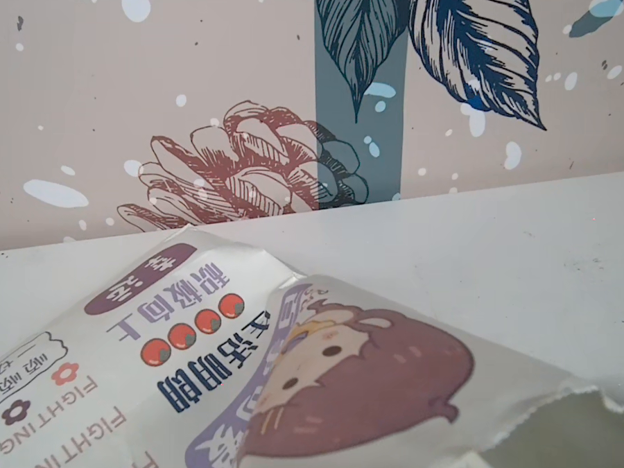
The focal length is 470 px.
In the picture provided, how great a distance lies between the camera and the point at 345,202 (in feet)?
1.75

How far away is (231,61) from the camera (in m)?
0.43

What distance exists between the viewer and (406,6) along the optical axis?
0.44 m

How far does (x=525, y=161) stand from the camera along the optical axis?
1.792 feet

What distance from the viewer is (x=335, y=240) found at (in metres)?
0.47

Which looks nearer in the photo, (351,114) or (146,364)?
(146,364)

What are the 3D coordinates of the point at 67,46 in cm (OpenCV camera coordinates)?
(-21.8, -15.6, 39.6)

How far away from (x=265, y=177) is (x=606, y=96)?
0.34 metres

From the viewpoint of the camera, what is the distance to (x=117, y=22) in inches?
15.62

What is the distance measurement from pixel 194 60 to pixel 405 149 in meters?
0.23

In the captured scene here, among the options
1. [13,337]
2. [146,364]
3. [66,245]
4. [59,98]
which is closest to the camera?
[146,364]

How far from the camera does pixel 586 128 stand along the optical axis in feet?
1.77

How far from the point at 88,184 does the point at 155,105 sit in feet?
0.36

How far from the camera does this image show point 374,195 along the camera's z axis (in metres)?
0.53

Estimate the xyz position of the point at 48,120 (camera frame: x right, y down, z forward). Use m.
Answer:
(-0.257, -0.103, 0.424)

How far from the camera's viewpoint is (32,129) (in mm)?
425

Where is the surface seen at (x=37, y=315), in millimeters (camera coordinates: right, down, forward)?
(-255, 70, 392)

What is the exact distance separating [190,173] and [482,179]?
31.2cm

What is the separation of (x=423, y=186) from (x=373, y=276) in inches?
5.88

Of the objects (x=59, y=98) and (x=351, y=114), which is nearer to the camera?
(x=59, y=98)

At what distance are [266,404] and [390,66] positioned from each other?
390 millimetres

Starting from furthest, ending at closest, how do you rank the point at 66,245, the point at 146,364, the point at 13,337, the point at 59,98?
the point at 66,245
the point at 59,98
the point at 13,337
the point at 146,364
